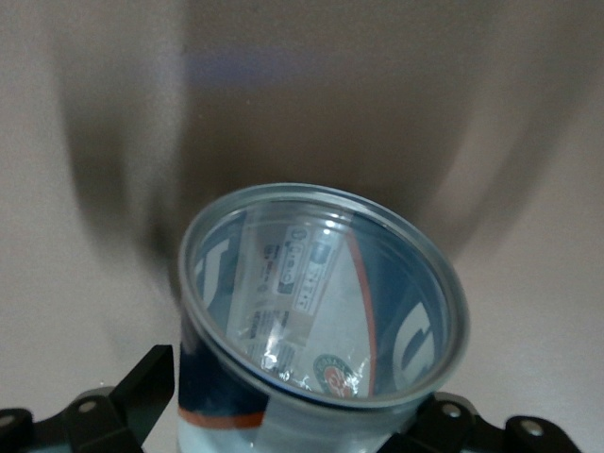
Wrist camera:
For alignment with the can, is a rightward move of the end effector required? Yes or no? Yes
